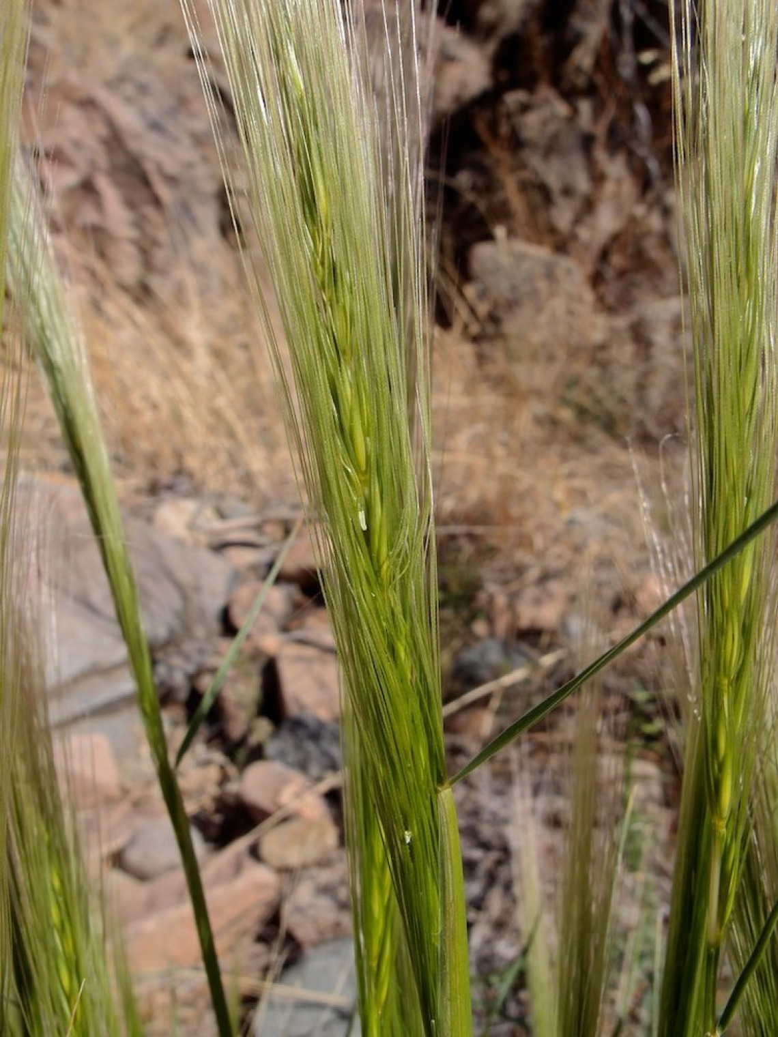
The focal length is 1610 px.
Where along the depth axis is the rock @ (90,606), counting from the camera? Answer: 133.2 centimeters.
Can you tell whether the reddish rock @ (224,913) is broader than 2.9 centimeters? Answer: Yes.
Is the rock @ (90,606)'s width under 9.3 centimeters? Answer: No.
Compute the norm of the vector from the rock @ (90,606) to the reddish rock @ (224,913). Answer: 34.2 centimeters.
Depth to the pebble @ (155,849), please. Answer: 115.3 centimeters.
